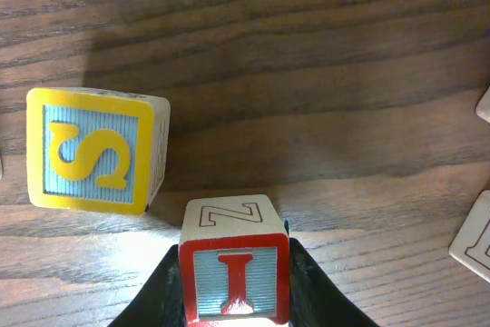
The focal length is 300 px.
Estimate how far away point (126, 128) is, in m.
0.07
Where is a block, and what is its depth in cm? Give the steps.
Pixel: (98, 128)
Edges: (89, 210), (99, 90)
Size in pixels = √((99 - 89)² + (210 - 90)²) = 120 px
Actual size ≈ 3.0 cm
Depth = focal length · actual size / size in pixels = 300 · 3.0 / 120 = 7.5 cm
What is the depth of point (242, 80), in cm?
9.9
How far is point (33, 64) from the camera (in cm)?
9.5
